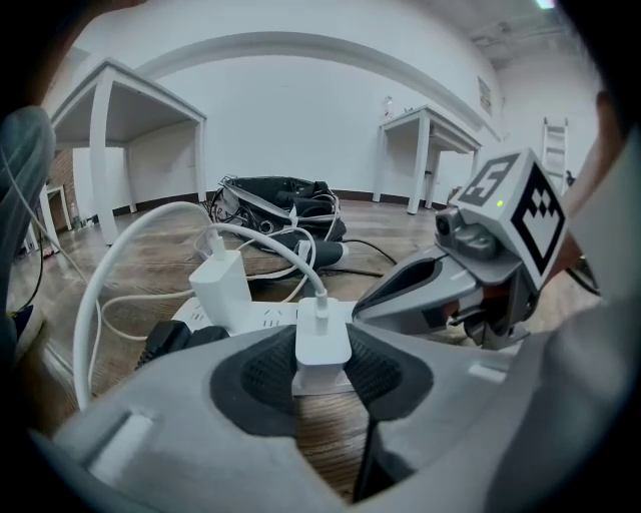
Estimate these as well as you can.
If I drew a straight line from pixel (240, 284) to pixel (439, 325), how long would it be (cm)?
Roughly 17.3cm.
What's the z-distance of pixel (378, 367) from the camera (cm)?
Roughly 6.3cm.
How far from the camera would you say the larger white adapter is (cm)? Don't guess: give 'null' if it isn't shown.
Roughly 10.3cm.
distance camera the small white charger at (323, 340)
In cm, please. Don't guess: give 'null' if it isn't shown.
Roughly 8.7cm.
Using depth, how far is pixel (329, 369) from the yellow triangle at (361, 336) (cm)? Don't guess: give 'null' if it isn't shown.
null
